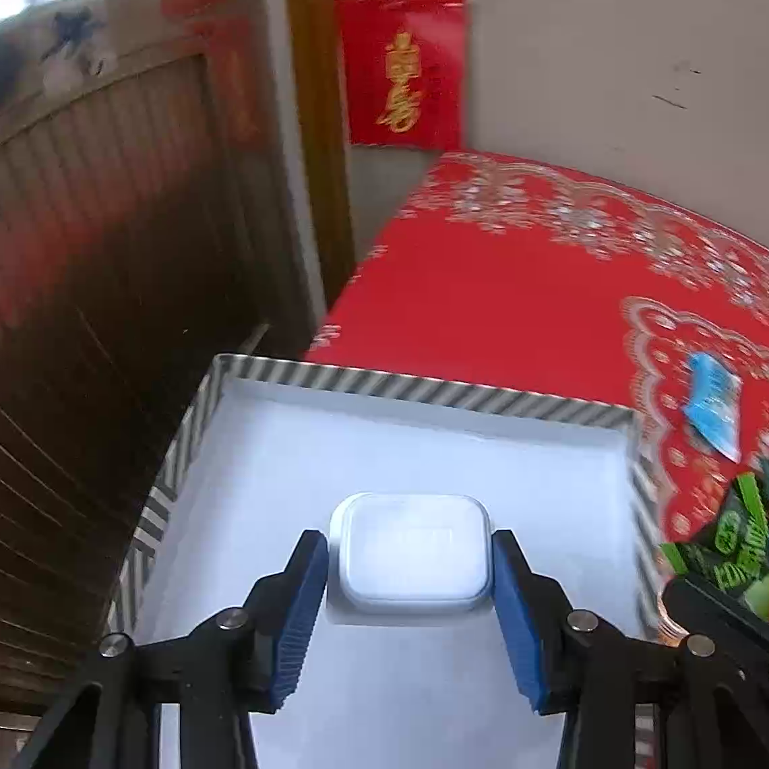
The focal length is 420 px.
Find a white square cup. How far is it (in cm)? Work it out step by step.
Position in the image: (413, 556)
Edge pixels: (410, 493), (410, 618)
Apparent size = 618 - 493 = 125 px
Actual size ≈ 3.5 cm
Depth = focal length * actual size / apparent size = 420 * 3.5 / 125 = 11.8 cm
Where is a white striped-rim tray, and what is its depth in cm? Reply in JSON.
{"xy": [410, 391], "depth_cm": 19.9}
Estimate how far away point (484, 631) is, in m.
0.164
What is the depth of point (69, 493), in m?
0.280
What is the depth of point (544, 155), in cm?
45.9
